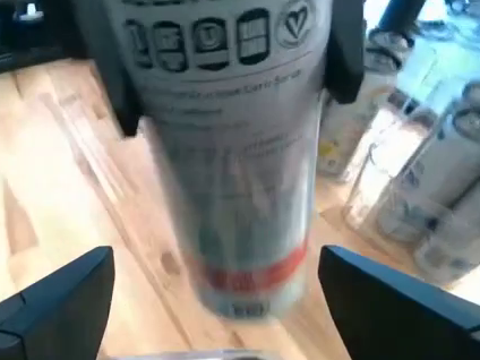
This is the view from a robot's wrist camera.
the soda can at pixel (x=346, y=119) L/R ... Right.
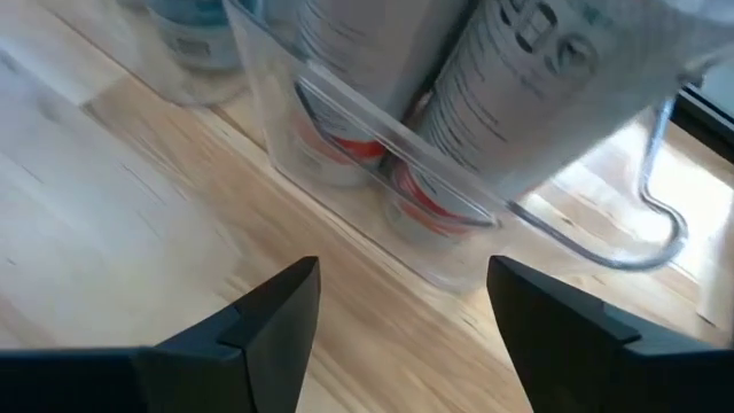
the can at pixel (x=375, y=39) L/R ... Left.
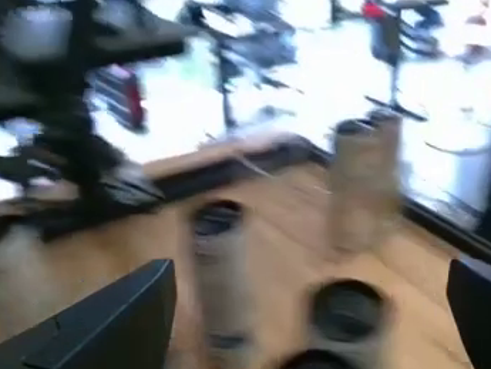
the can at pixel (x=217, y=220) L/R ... Left.
